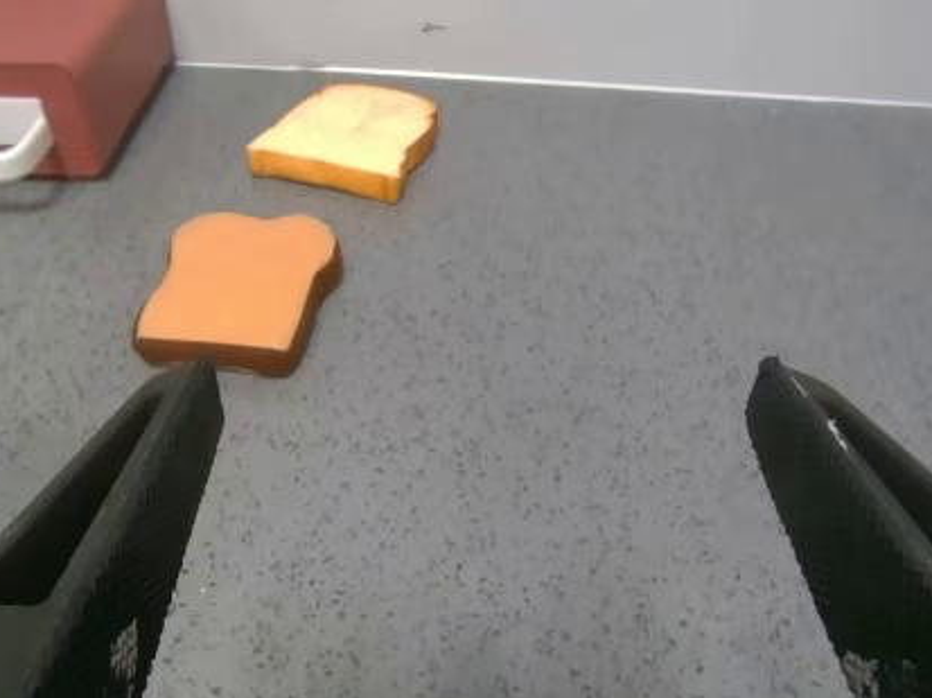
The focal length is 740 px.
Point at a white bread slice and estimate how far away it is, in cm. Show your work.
Pixel: (350, 138)
Edges: (279, 122), (427, 153)
Size in the image = sqrt((427 - 279)**2 + (153 - 122)**2) = 151 px
Physical size ~ 9.5 cm
Distance from the camera = focal length * physical size / size in the image = 740 * 9.5 / 151 = 46.6 cm
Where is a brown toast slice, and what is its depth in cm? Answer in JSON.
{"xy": [256, 267], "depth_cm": 36.0}
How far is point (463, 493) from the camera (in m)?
0.29
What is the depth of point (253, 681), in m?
0.24
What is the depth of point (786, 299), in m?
0.38
